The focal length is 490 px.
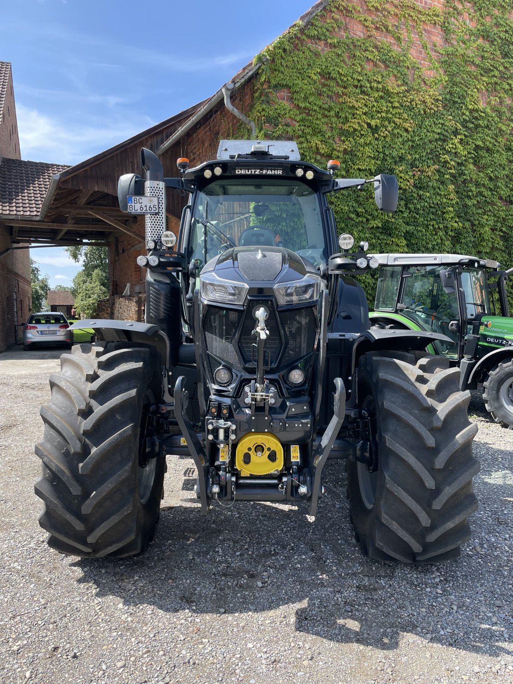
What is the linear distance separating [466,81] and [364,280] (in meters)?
5.79

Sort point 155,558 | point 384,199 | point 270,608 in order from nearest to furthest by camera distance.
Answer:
point 270,608, point 155,558, point 384,199

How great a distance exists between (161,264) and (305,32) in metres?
8.98

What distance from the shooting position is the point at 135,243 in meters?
18.4

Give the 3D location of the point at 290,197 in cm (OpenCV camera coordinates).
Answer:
(27, -114, 391)

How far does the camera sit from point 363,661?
2.23 m

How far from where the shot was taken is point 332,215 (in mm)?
4004

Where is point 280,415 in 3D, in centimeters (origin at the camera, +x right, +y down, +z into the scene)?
(13, 40, 270)

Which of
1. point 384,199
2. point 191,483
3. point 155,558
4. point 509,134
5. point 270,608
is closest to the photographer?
point 270,608

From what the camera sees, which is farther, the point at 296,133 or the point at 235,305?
the point at 296,133

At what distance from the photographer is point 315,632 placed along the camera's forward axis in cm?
242

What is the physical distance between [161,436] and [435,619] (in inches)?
74.6

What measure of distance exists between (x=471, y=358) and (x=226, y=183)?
4.80 metres

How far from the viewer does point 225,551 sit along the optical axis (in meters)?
3.15

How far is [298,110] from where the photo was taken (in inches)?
397

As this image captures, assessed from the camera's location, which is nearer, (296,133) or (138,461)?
(138,461)

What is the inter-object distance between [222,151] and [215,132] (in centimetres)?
769

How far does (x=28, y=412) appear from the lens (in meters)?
7.43

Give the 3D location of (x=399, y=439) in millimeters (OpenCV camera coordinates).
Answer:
(766, 520, 2643)

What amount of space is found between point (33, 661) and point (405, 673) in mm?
1654

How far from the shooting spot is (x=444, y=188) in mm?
11445

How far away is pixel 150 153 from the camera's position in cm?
352

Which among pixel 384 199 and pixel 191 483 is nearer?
pixel 384 199
